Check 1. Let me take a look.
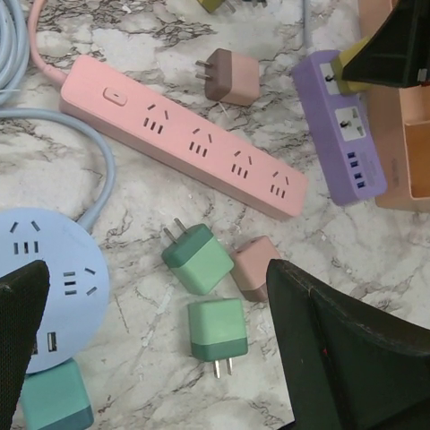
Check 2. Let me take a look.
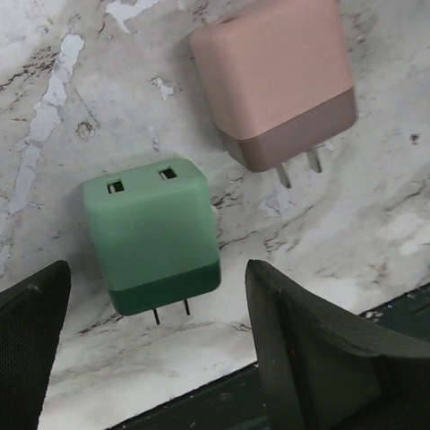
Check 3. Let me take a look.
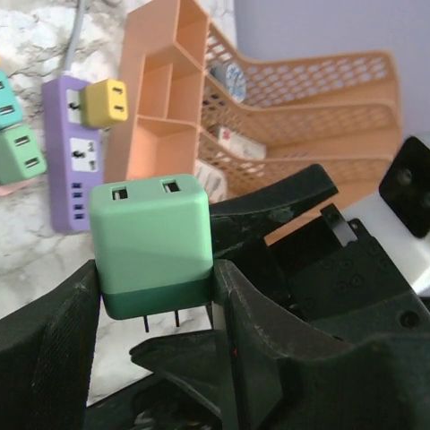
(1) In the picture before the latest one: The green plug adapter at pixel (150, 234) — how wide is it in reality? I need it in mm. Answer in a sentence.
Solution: The green plug adapter at pixel (150, 234) has a width of 41 mm.
